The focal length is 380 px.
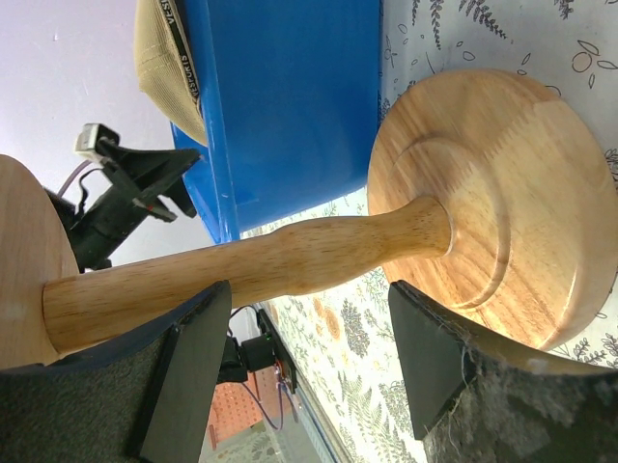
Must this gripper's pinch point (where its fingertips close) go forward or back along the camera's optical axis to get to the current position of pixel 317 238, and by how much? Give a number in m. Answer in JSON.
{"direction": "forward", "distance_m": 0.022}

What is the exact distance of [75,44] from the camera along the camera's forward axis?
69.3 cm

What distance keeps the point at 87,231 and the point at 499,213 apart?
46.5cm

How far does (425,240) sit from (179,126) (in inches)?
6.11

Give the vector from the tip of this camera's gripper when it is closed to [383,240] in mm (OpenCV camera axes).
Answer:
(35, -16, 31)

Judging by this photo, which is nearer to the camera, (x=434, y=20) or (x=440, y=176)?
(x=440, y=176)

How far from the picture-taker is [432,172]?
19.3cm

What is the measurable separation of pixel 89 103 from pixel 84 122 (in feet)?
0.13

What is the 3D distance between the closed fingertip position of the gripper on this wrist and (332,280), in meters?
0.03

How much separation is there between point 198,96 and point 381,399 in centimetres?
31.7

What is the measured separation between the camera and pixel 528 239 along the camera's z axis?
0.15 m

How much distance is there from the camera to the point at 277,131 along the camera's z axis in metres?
0.23

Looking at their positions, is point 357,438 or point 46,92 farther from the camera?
point 46,92

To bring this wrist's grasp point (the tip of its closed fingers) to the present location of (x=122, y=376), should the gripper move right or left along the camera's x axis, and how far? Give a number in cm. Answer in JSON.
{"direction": "left", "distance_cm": 3.2}

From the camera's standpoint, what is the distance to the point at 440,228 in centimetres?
18.9

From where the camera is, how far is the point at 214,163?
0.21 metres

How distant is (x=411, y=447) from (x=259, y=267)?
0.27 m

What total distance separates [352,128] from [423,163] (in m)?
0.08

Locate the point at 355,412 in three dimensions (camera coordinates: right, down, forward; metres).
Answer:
(0.051, 0.207, 0.439)

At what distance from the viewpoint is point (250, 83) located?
0.666ft

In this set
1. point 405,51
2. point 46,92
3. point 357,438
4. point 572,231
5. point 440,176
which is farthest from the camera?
point 46,92

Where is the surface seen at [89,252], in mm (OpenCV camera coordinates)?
(-276, 20, 465)

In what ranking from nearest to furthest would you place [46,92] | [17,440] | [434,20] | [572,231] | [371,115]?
[17,440]
[572,231]
[434,20]
[371,115]
[46,92]

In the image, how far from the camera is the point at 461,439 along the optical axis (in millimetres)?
77

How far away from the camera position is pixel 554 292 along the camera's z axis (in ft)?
0.48

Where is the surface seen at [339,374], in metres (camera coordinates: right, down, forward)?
(0.033, 0.172, 0.466)

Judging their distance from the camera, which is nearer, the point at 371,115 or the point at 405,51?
the point at 405,51
